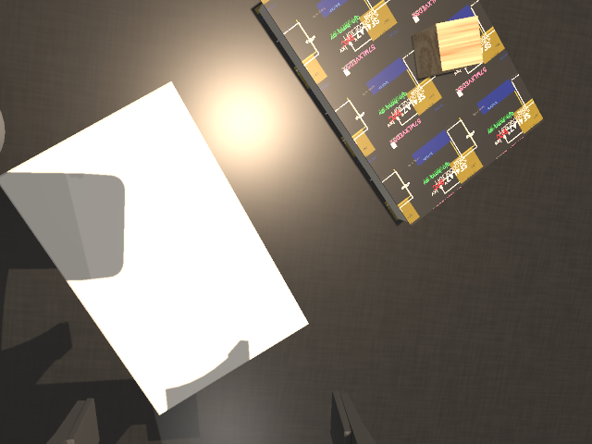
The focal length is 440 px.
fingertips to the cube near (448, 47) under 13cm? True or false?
False.
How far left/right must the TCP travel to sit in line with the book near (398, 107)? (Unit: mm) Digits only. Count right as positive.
110
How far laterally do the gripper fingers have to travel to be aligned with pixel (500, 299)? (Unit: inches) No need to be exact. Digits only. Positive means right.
8
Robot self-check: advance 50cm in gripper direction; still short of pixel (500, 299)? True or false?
False.
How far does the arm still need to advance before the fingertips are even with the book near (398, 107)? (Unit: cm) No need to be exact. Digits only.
18
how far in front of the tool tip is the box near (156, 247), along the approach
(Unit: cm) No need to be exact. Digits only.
8
